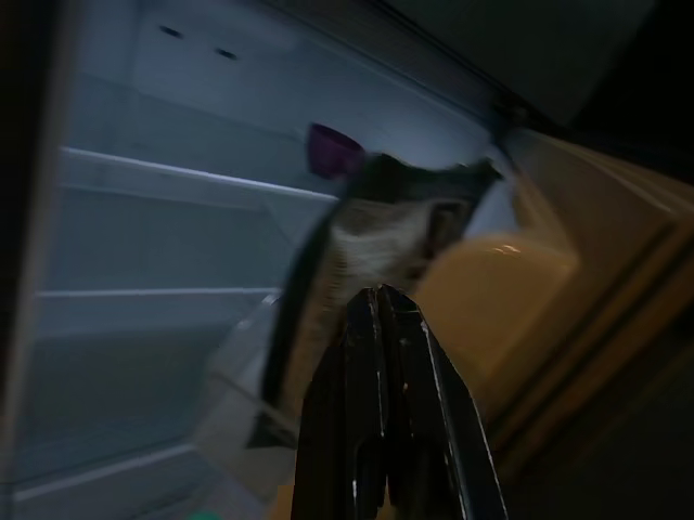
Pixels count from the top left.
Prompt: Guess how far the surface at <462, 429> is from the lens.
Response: 6.9cm or so.

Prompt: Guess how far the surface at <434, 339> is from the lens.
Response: 8.5cm or so.

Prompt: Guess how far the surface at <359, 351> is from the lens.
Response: 7.9cm or so.

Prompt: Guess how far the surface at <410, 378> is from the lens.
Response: 7.3cm or so.

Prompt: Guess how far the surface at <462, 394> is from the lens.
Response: 7.4cm or so.

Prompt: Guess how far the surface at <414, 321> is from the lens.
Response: 8.5cm or so.

